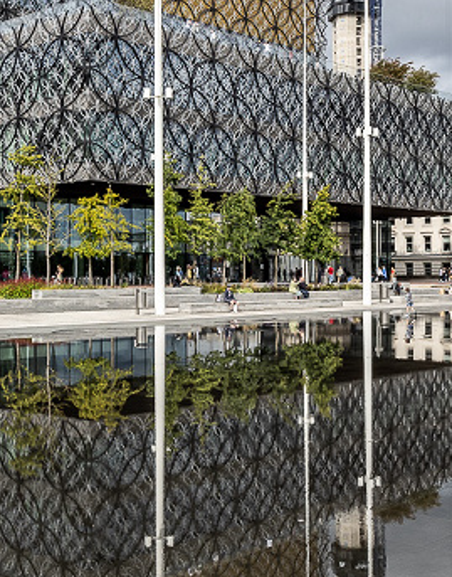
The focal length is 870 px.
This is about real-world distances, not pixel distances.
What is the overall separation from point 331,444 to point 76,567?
5.42 metres

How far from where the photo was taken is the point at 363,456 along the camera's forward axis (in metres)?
11.1

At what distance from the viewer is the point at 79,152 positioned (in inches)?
2320

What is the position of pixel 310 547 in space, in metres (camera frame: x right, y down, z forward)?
(0.73, 2.24, 7.54)

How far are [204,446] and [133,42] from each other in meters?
54.0

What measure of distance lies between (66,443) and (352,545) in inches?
215

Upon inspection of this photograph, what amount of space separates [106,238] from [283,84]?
23492mm

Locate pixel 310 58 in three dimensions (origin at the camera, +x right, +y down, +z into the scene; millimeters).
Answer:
(7674, -21064, 79922)

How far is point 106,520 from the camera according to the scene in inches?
328

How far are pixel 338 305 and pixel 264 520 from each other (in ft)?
156

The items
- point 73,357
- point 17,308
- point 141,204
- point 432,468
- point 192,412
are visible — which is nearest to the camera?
point 432,468

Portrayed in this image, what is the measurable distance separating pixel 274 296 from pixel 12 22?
90.0 ft

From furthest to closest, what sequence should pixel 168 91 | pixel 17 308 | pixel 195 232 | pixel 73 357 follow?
pixel 195 232, pixel 17 308, pixel 168 91, pixel 73 357

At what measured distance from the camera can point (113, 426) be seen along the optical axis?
1310 cm

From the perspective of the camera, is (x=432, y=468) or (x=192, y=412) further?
(x=192, y=412)

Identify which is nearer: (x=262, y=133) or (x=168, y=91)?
(x=168, y=91)

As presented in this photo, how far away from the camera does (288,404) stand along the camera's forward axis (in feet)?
50.1

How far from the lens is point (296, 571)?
6.96 meters

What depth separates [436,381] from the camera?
18.9 metres

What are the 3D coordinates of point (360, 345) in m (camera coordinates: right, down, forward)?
(4.32, 1.84, 28.11)

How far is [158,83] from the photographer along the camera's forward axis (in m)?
35.1

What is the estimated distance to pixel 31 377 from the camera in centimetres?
1910

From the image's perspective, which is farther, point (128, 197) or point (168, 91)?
point (128, 197)
